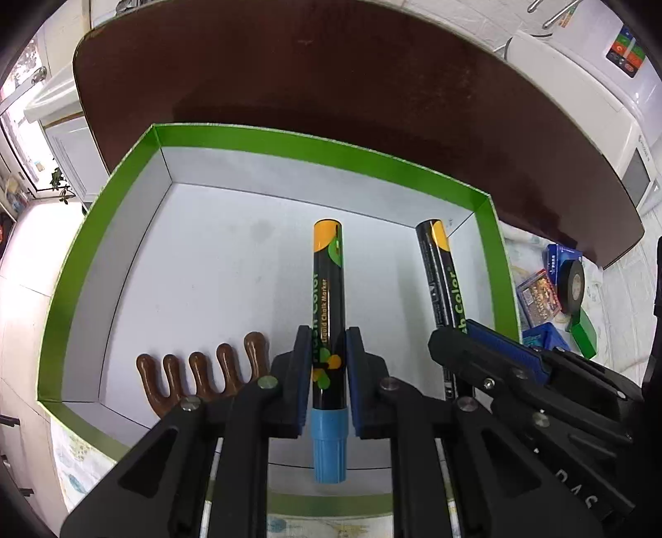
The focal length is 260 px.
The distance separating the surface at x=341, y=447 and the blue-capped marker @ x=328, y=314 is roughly 2.6 inches.
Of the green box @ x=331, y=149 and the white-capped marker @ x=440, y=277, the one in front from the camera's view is the white-capped marker.
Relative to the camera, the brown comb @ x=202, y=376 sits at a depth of 5.1 inches.
